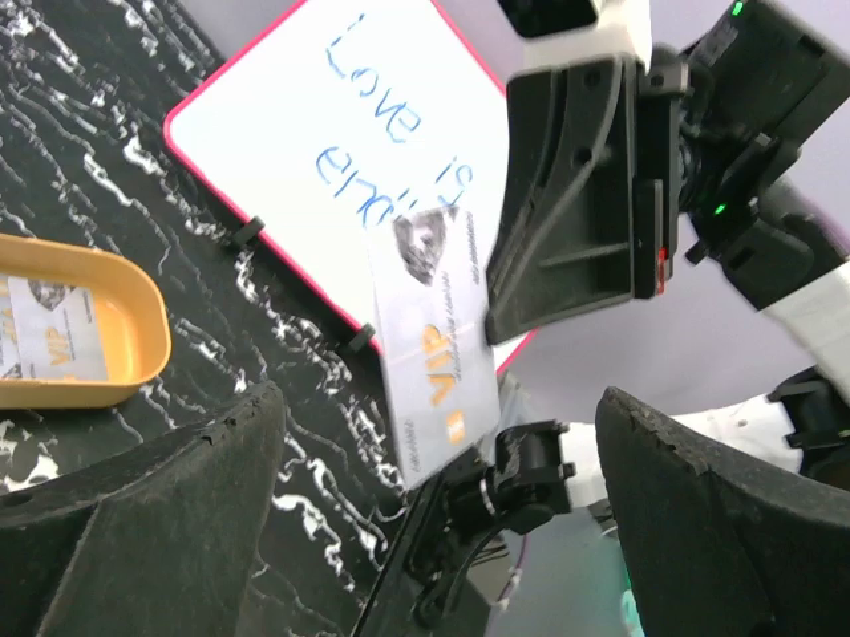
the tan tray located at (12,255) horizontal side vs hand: left
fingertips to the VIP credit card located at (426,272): 4.7 cm
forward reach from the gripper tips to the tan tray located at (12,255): 18.1 cm
